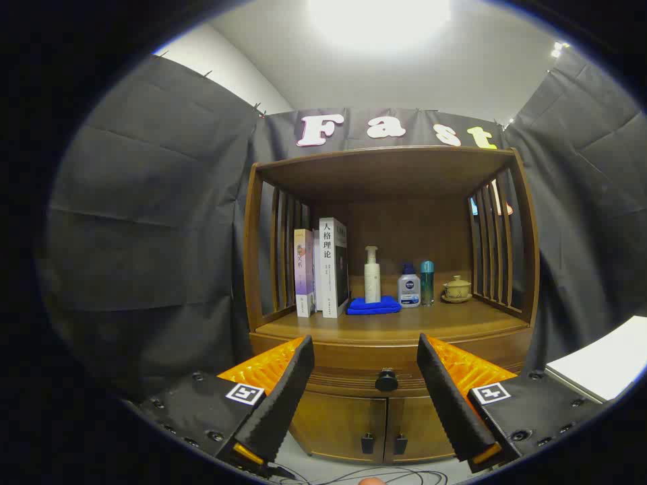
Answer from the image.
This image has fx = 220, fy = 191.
What's the z-distance of the folded blue cloth at x=373, y=307 from the camera? Roughly is fine.
around 50 cm
Quick one: depth of the small lidded cup at x=457, y=289? Roughly is fine.
around 49 cm
Depth estimate for the countertop at x=458, y=322, please. Roughly is fine.
around 35 cm
Point x=196, y=191 is how far from the camera? Roughly is fine.
around 88 cm
